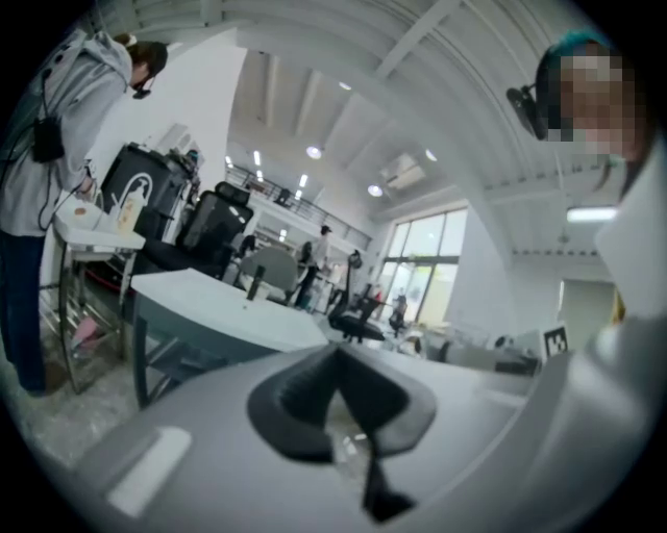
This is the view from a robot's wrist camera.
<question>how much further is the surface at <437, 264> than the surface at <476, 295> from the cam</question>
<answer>The front-to-back separation from the surface at <476, 295> back to the surface at <437, 264> is 155 cm.</answer>
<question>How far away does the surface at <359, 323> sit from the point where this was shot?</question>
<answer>The distance between the lens and the surface at <359, 323> is 130 cm.</answer>
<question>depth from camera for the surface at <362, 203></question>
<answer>As far as I can tell, the surface at <362, 203> is 699 cm from the camera.</answer>
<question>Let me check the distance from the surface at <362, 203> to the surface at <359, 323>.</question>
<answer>Measured in 3D, the distance from the surface at <362, 203> to the surface at <359, 323> is 672 cm.</answer>
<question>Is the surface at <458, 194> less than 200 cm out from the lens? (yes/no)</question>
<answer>no</answer>
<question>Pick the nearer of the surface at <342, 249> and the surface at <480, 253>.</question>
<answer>In the depth comparison of the surface at <342, 249> and the surface at <480, 253>, the closer one is the surface at <480, 253>.</answer>
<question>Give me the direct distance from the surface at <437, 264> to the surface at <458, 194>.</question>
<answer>The segment joining the surface at <437, 264> and the surface at <458, 194> has a length of 231 cm.</answer>
